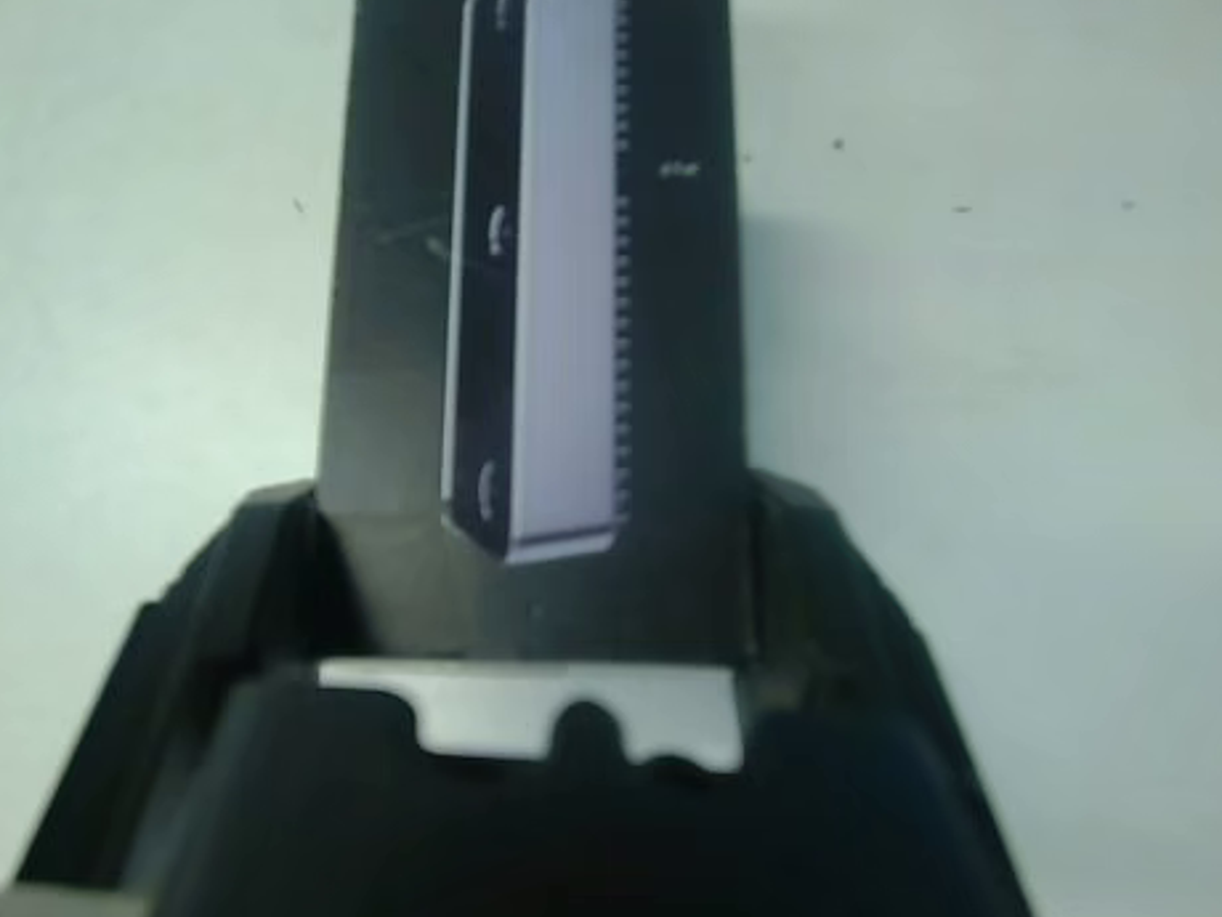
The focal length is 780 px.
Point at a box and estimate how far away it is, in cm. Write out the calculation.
Pixel: (535, 421)
Endpoints: (336, 289), (737, 289)
Span in the image = 737 − 336 = 401 px
Actual span ≈ 5.5 cm
Depth = focal length × actual span / span in the image = 780 × 5.5 / 401 = 10.7 cm
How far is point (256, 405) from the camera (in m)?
0.183
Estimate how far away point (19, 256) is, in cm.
19.2
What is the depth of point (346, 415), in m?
0.105
